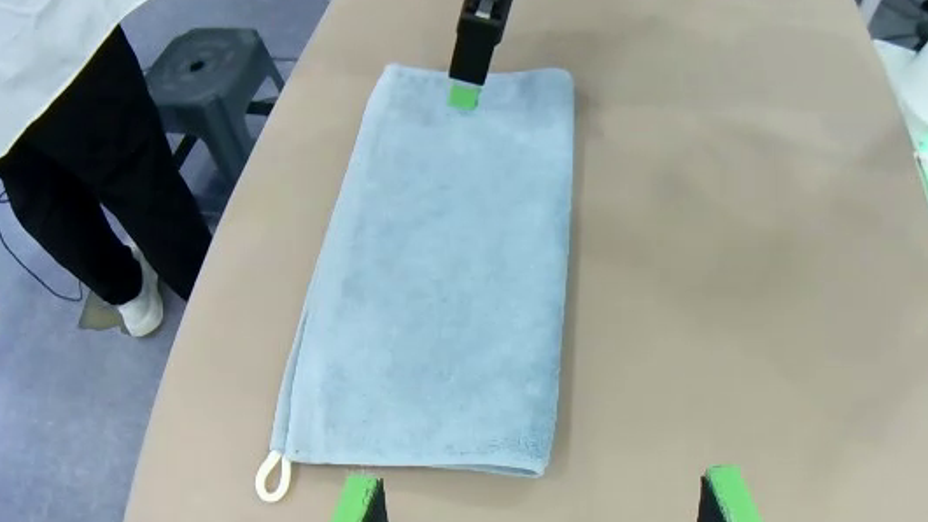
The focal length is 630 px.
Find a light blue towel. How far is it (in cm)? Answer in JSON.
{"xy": [426, 358], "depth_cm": 40.5}
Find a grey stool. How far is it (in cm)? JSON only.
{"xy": [207, 74], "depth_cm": 117.8}
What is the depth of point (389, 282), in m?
0.428
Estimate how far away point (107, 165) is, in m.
0.761
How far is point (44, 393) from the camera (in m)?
1.249
